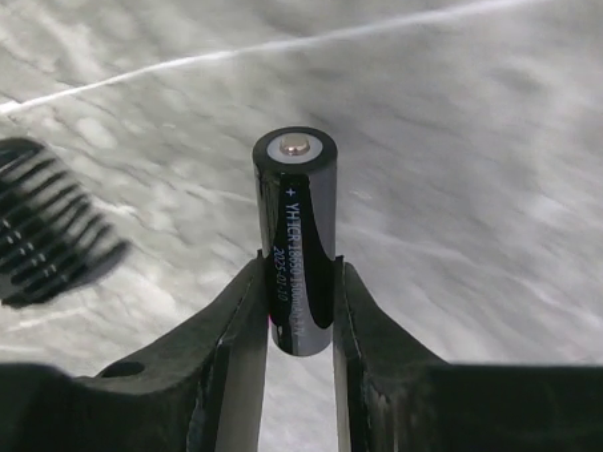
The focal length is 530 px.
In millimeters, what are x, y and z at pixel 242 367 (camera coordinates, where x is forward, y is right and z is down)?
(79, -9, 21)

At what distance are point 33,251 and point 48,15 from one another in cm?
6.8

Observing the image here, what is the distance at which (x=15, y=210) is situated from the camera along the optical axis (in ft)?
0.472

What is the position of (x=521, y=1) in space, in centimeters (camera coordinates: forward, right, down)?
(11.6, 5.1, -5.2)

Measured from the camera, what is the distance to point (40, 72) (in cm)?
12.3

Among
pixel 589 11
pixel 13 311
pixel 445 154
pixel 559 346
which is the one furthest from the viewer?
pixel 559 346

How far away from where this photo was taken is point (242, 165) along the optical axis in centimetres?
14.4

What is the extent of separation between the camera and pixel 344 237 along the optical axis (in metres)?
0.165

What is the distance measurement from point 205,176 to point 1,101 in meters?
0.052

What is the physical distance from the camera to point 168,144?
0.139 meters

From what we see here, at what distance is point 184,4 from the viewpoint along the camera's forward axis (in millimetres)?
114

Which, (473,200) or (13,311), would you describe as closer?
(473,200)

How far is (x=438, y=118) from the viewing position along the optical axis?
13.7 centimetres

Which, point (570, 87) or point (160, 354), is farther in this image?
point (570, 87)

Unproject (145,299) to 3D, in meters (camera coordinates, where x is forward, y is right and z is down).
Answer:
(0.180, -0.053, 0.025)

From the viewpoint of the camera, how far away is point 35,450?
32mm

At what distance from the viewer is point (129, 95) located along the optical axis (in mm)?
128

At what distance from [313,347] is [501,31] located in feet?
0.314

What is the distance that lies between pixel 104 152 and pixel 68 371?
0.355 ft

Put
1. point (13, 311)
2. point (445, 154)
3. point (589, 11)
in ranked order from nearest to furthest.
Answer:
point (589, 11) < point (445, 154) < point (13, 311)

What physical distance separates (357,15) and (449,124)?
0.040m

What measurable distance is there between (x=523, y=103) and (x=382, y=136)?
0.124 feet
